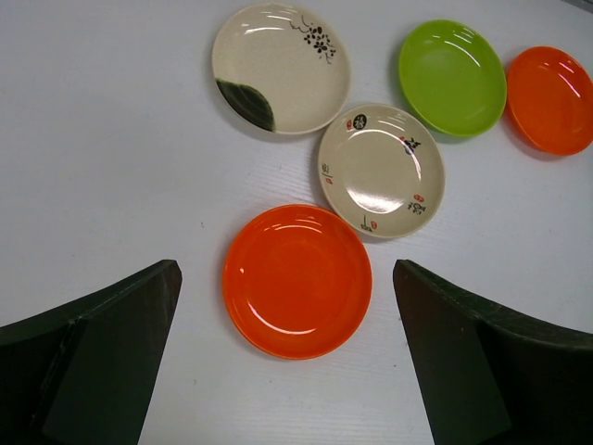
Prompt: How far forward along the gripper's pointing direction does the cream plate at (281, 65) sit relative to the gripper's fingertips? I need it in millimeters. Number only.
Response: 304

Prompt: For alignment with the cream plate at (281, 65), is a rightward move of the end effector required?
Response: Nope

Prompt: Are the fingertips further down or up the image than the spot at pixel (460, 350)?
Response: Up

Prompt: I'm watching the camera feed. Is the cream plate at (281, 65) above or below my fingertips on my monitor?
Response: Above

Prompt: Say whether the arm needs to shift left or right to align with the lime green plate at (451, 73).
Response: right

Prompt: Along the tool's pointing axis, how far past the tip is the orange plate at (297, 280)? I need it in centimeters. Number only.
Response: 10.5

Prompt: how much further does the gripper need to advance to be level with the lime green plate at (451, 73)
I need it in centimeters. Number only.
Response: 34.4

